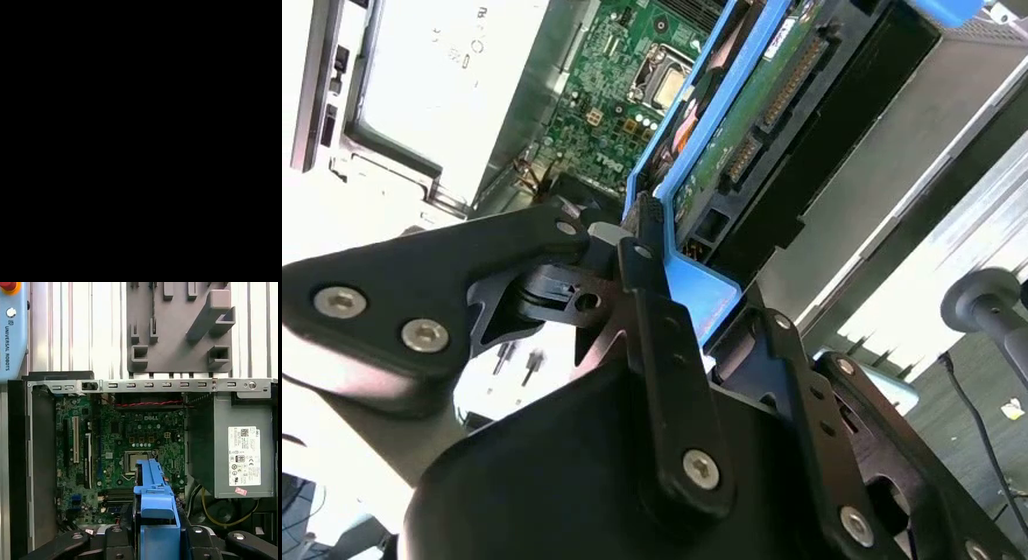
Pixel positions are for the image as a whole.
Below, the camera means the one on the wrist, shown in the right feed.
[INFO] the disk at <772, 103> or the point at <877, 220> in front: The disk at <772, 103>.
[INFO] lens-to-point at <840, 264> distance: 31.0 centimeters.
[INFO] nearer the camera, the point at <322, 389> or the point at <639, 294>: The point at <322, 389>.
